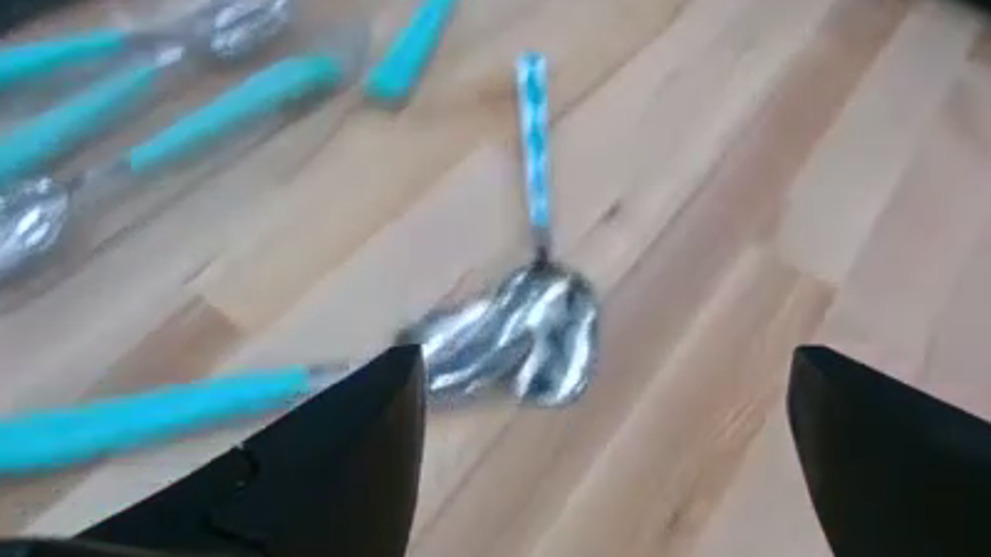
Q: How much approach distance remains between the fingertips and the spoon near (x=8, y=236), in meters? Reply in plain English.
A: The forward distance from the fingertips along the tool axis to the spoon near (x=8, y=236) is 0.190 m.
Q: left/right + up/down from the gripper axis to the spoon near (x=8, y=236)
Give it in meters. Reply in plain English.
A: To center the spoon near (x=8, y=236) on the tool axis, the gripper moves 0.213 m to the left and 0.046 m down.
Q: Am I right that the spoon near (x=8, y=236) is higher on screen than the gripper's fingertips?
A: Yes.
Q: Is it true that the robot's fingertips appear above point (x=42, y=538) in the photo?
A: Yes.
